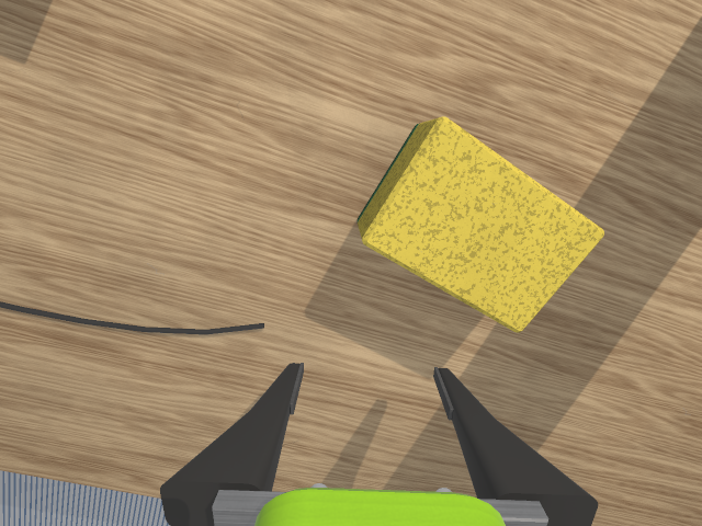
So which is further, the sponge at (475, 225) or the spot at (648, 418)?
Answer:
The spot at (648, 418).
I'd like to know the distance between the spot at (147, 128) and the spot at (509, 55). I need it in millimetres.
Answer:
Approx. 171 mm.
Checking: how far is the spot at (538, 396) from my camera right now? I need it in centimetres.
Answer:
Approx. 21.7 cm.
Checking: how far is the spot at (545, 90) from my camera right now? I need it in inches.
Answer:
Approx. 6.2 in.
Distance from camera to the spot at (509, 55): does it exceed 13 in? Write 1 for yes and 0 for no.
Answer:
0
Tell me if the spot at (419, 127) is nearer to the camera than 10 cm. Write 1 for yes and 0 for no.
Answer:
0
